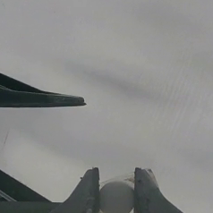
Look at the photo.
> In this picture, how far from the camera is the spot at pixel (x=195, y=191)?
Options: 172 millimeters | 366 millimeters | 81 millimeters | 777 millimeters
366 millimeters
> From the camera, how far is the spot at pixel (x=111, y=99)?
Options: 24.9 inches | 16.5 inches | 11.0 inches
16.5 inches
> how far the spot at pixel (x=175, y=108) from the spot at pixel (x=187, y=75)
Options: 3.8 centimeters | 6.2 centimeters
3.8 centimeters
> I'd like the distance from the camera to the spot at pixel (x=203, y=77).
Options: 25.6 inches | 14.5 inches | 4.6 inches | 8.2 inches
14.5 inches
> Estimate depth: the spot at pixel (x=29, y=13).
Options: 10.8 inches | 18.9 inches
18.9 inches
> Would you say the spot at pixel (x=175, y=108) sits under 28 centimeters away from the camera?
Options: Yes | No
No
